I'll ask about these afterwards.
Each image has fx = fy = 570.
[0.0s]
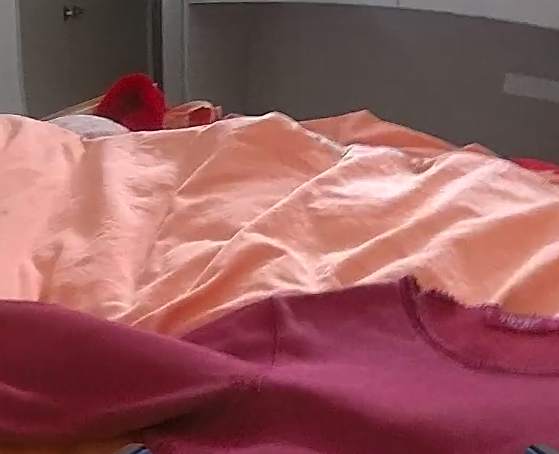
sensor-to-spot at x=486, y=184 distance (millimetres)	628
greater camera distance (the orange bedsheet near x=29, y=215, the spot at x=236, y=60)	spot at x=236, y=60
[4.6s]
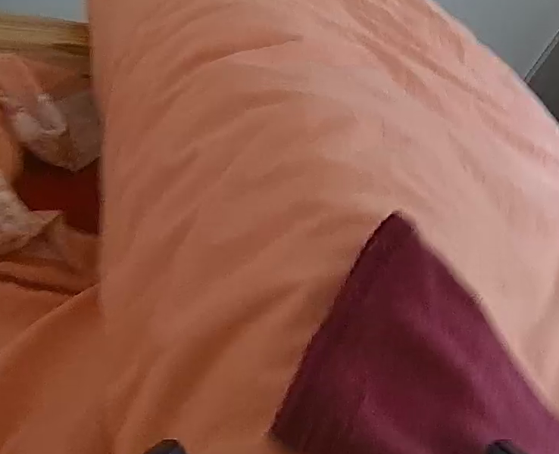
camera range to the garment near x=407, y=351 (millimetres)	177
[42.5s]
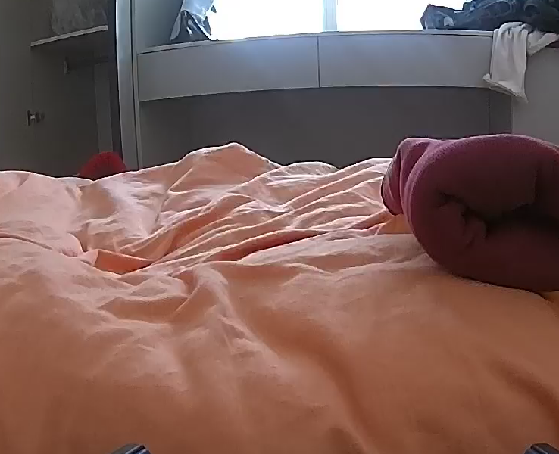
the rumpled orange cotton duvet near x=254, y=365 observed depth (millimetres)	247
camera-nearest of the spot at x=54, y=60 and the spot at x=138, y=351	spot at x=138, y=351
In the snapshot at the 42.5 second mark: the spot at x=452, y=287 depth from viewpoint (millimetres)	282
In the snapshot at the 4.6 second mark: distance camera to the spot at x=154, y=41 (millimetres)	325
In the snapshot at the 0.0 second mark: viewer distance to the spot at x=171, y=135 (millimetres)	816
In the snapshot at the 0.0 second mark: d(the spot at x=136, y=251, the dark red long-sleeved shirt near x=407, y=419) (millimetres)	351
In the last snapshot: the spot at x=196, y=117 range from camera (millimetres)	2642
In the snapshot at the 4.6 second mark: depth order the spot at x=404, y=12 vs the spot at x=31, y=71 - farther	spot at x=404, y=12
